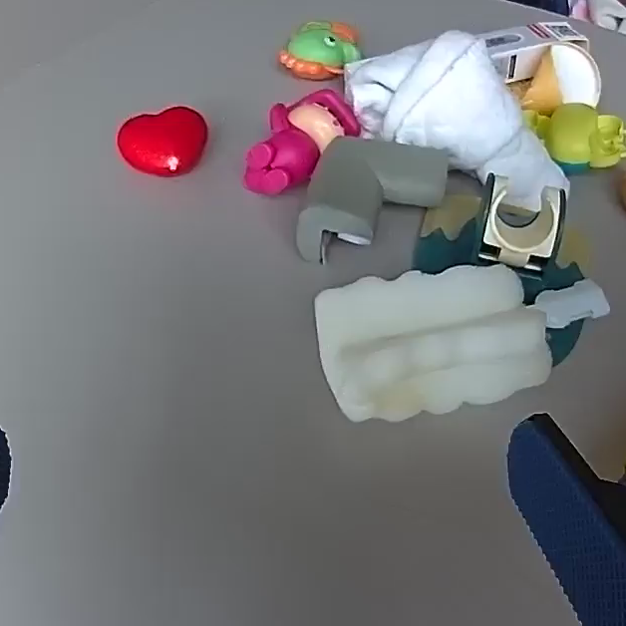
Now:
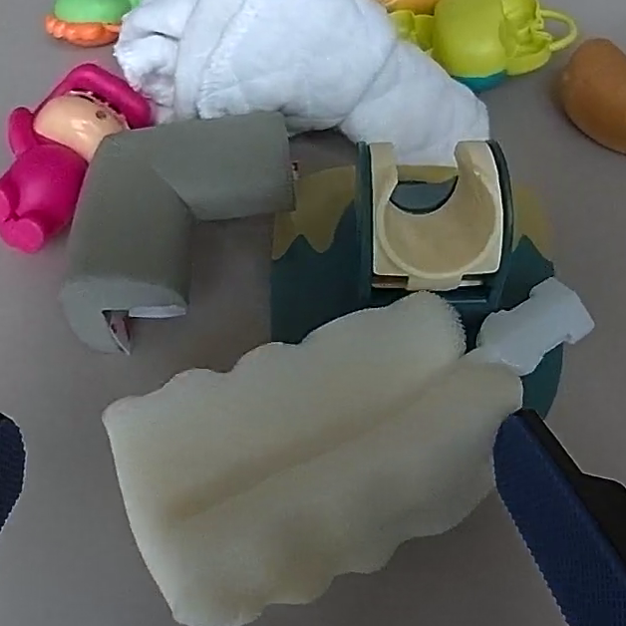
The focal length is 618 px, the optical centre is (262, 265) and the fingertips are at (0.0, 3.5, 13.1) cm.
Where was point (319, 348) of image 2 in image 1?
[445, 279]
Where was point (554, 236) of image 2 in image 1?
[592, 266]
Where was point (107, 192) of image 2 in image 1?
[339, 166]
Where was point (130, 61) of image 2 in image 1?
[358, 96]
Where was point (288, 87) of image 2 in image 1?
[453, 137]
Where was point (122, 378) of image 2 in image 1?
[317, 278]
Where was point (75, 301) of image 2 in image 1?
[308, 219]
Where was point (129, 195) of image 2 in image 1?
[352, 171]
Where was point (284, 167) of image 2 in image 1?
[442, 182]
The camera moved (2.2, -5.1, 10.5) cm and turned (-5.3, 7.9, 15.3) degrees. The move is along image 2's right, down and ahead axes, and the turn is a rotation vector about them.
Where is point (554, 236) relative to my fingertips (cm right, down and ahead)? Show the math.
Same point in image 1: (592, 266)
Lens distortion: too large to triangulate
Depth ≈ 17.3 cm
Right of the camera ≈ 8.9 cm
Down from the camera ≈ -0.9 cm
Offset = (right, down, depth) - fingertips = (8.9, -0.9, 17.3) - (0.0, 3.5, 13.1) = (8.9, -4.4, 4.2) cm
If I closed now, would that point be between the fingertips? no
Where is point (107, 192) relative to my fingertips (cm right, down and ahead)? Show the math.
Same point in image 1: (339, 166)
Lens distortion: small
With the camera's turn undone = (339, 166) rotated by (5.3, -7.9, -15.3) degrees = (218, 102)
Disparity in x = 218 - 107 = 111 px
Pixels from centre = 218 - 262 = -44 px
Depth = (focal length * move right - pixels from centre * move ahead) / disparity = (618 * 2.2 - (-44) * 10.5) / 111 = (1359.6 - (-462)) / 111 = 1821.6 / 111 = 16.4 cm
Right of the camera = (x - centre x) * depth / focal length = (107 - 262) * 16.4 / 618 = -4.1 cm
Down from the camera = (y - centre y) * depth / focal length = (192 - 265) * 16.4 / 618 = -1.9 cm
Offset = (right, down, depth) - fingertips = (-4.1, -1.9, 16.4) - (0.0, 3.5, 13.1) = (-4.1, -5.4, 3.3) cm
If I closed now, would that point be between the fingertips? no
